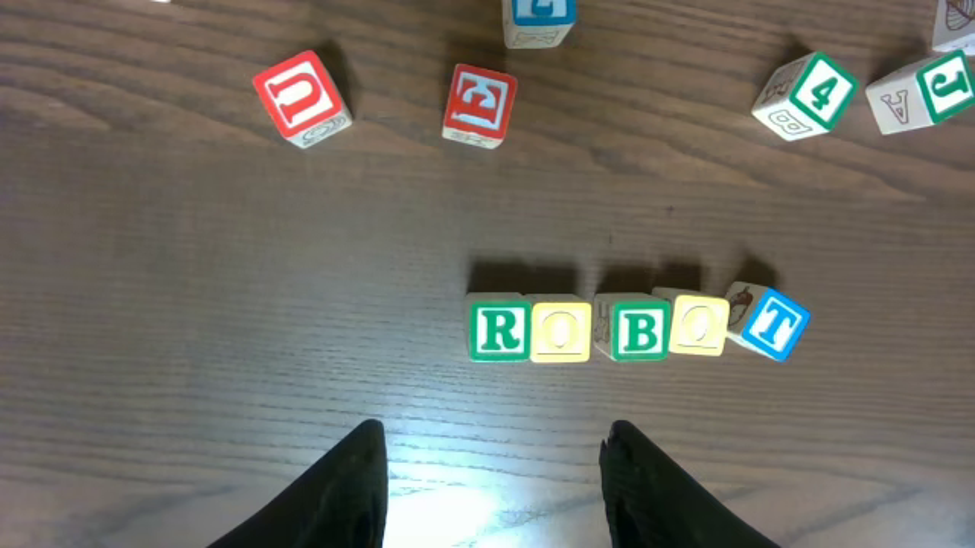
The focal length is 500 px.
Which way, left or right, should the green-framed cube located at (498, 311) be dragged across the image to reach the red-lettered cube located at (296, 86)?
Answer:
Left.
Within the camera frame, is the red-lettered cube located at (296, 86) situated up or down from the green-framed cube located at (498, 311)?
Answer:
Up.
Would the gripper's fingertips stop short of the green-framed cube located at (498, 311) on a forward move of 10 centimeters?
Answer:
Yes.
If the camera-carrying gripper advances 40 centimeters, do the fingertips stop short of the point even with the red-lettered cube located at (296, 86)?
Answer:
No.
